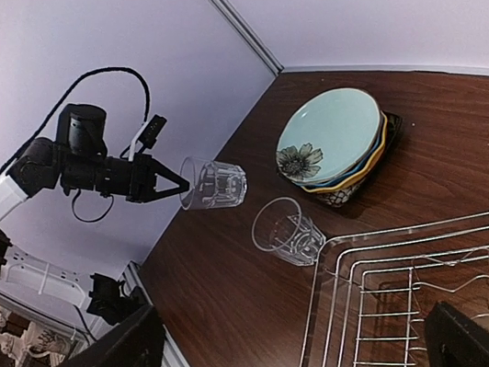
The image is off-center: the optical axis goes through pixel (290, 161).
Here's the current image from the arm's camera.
**Question:** Suppose the camera sits at the origin with axes x right, y up, z forward. Where, in meters, is the grey flower?
**Answer:** (0.012, -0.007, 0.523)

